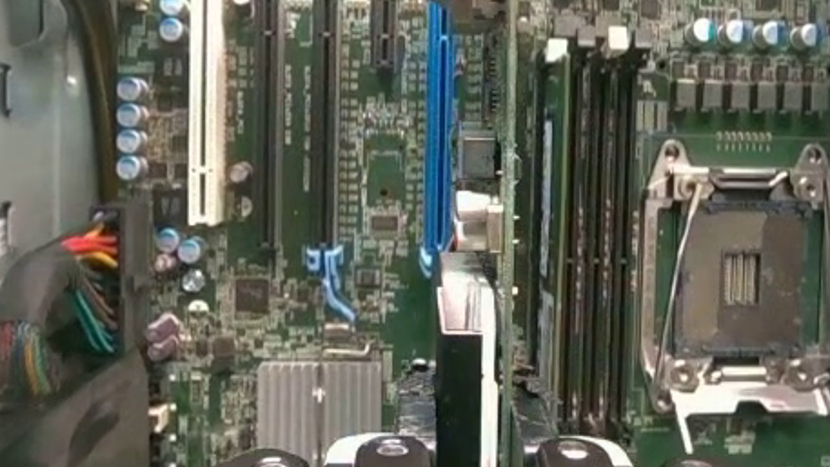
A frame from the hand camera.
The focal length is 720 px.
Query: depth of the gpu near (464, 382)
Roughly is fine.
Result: roughly 5 in
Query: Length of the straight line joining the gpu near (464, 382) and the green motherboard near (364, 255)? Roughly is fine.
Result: roughly 6 in
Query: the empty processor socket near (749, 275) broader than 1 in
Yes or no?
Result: yes
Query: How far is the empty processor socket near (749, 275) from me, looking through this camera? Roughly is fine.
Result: roughly 11 in
